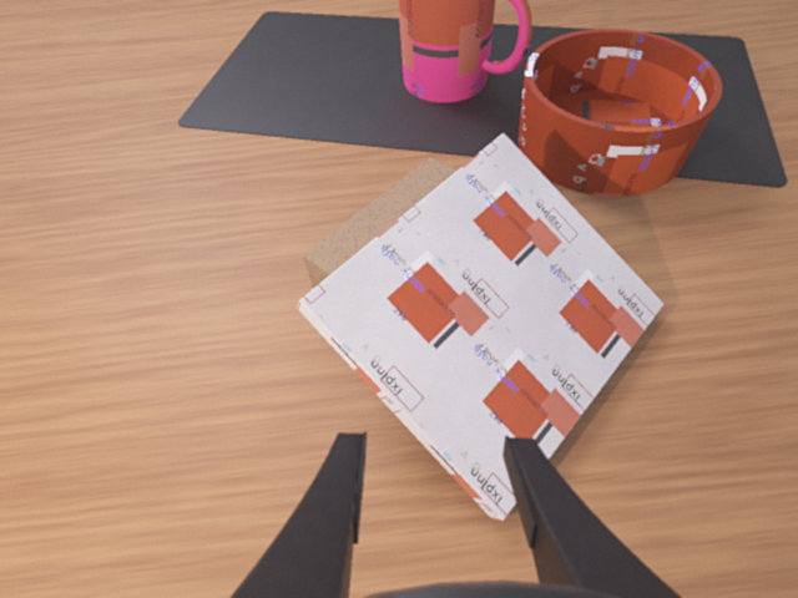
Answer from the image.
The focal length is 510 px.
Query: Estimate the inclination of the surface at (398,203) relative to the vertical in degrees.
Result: 90°.
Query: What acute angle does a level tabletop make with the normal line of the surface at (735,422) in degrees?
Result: 90°.
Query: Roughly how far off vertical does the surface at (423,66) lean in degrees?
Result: 2°.
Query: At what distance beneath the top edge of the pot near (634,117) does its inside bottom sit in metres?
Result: 0.049 m.
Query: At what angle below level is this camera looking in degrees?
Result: 54°.
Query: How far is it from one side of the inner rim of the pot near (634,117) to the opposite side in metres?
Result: 0.121 m.
